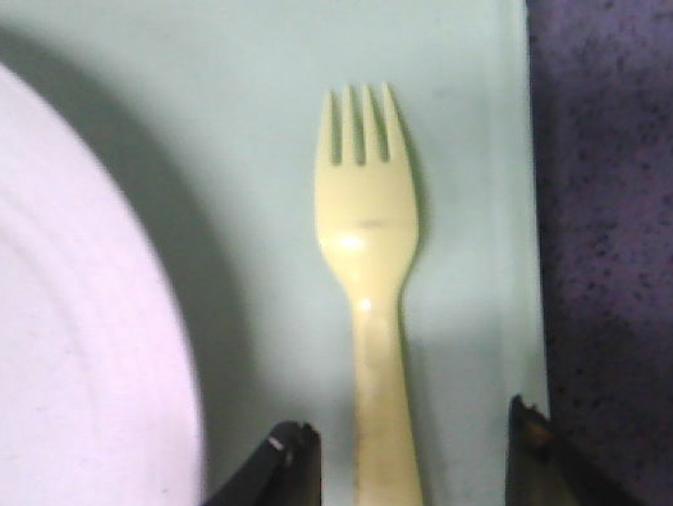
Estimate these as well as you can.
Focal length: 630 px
How far forward of the tool tip is the light green rectangular tray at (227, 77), along the tool axis?
(A) 53 mm (B) 82 mm (C) 128 mm
B
Horizontal alignment with the pale yellow fork requires moving which way, left or right?
(A) right (B) left
B
From the wrist cam's point of view, where is the light green rectangular tray relative to the gripper's aim, horizontally and vertically?
(A) 50 mm to the right, then 65 mm down (B) 50 mm to the left, then 65 mm up (C) 50 mm to the left, then 65 mm down (D) 50 mm to the right, then 65 mm up
B
Would the gripper have to move left or right to meet the plate at (99, 423)?
(A) left (B) right
A
